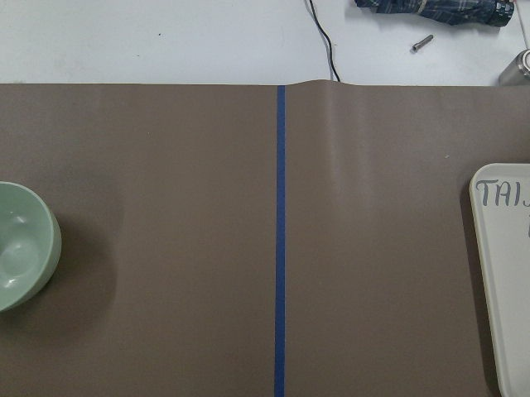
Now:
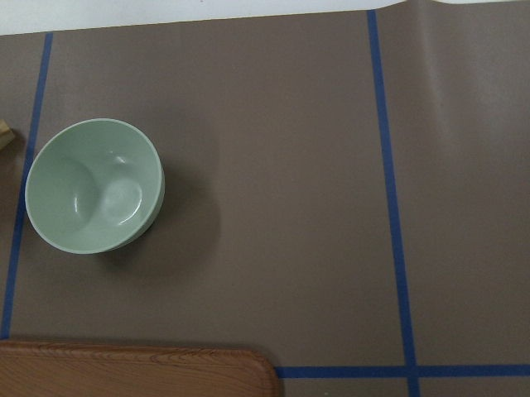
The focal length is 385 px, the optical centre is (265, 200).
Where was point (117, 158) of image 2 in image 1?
[17, 218]
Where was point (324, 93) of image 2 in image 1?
[229, 163]
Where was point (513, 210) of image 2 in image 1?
[393, 286]
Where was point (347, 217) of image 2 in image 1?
[238, 286]
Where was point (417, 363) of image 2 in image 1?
out of view
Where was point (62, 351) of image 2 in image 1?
out of view
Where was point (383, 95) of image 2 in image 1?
[284, 168]
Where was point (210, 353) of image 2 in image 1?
out of view
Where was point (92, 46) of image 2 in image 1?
[13, 101]
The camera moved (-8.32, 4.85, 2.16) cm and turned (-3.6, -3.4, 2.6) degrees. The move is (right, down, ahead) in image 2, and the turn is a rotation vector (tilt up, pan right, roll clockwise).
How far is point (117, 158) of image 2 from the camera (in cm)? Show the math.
Match in image 1: (17, 218)
Lens distortion: small
With the camera's turn undone = (17, 218) rotated by (3.6, 3.4, -2.6) degrees = (49, 204)
Parallax in x = 49 − 117 = -68 px
Pixels from centre = 49 − 265 = -216 px
Depth = (focal length × move right − pixels from centre × move ahead) / parallax = (385 × (-8.32) − (-216) × 2.16) / (-68) = (-3203.2 − (-466.56)) / (-68) = -2736.64 / (-68) = 40.2 cm
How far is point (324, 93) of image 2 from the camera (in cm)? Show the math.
Match in image 1: (229, 163)
Lens distortion: small
With the camera's turn undone = (229, 163) rotated by (3.6, 3.4, -2.6) degrees = (250, 140)
Parallax in x = 250 − 324 = -74 px
Pixels from centre = 250 − 265 = -15 px
Depth = (focal length × move right − pixels from centre × move ahead) / parallax = (385 × (-8.32) − (-15) × 2.16) / (-74) = (-3203.2 − (-32.4)) / (-74) = -3170.8 / (-74) = 42.8 cm
